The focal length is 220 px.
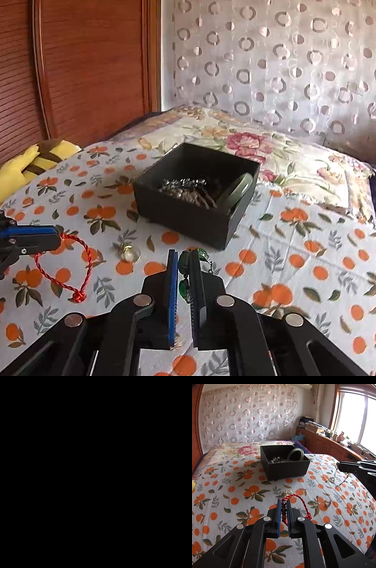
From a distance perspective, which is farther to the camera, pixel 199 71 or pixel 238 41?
pixel 199 71

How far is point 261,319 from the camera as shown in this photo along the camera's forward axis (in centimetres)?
6.8

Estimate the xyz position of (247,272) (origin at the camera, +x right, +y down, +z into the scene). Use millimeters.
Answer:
(66, 92, 225)

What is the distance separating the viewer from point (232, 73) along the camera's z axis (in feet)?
6.154

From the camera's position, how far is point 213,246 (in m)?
0.250

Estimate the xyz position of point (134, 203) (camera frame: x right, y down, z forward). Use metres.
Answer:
(-0.077, 0.022, 0.315)

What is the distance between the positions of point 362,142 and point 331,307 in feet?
6.699

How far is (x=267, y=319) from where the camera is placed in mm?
68

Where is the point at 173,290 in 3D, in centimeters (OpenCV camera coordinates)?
(-0.6, 4.3, 8.6)

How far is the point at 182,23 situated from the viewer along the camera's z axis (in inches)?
69.73

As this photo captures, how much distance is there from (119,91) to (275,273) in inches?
47.47

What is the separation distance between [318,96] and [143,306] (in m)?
2.105

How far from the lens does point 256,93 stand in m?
1.867

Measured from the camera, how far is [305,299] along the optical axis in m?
0.191

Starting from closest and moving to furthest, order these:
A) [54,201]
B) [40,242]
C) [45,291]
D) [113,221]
[40,242] < [45,291] < [113,221] < [54,201]

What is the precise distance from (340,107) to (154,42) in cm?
186.9

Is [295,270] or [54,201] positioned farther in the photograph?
[54,201]

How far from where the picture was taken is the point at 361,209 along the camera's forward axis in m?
0.720

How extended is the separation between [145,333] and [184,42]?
237.9 cm

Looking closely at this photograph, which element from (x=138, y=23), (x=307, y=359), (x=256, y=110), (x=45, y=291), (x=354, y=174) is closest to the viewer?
(x=307, y=359)

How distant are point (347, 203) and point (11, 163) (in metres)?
1.193

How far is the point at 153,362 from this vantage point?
0.145 metres

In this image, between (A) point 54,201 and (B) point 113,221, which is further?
(A) point 54,201
